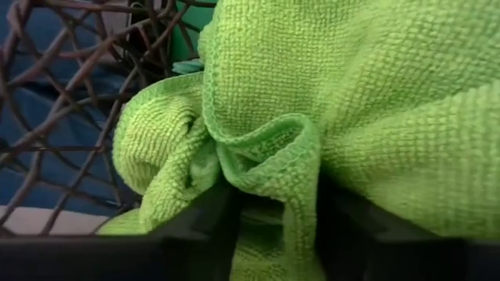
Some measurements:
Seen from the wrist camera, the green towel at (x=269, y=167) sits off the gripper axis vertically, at one inch up.
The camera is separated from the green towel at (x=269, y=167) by three inches.
